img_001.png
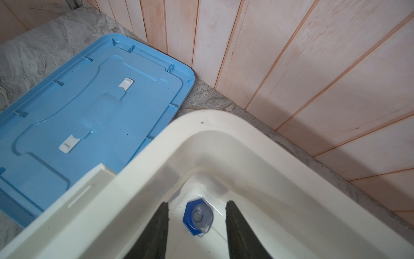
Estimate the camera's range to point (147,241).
around 6.4 cm

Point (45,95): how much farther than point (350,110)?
around 8.6 cm

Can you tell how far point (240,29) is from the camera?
around 20.4 cm

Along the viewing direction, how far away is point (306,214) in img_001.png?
around 8.2 cm

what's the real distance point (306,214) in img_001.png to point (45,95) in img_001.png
around 40.7 cm

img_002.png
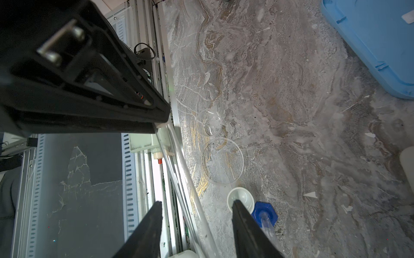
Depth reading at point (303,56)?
around 28.9 cm

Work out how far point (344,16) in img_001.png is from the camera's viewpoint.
around 13.9 cm

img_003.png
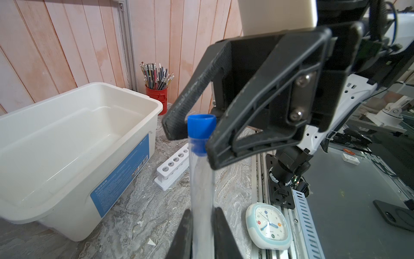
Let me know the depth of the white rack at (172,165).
around 42.3 cm

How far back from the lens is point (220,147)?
around 6.7 cm

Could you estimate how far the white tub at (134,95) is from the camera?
around 42.1 cm

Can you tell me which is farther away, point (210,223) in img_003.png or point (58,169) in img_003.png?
point (58,169) in img_003.png

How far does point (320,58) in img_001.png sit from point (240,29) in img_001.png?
around 10.6 cm

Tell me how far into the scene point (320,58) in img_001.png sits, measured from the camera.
around 17.1 cm

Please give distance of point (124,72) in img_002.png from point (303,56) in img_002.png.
around 33.9 cm

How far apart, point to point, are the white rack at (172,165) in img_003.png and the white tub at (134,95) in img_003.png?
around 22.2 cm

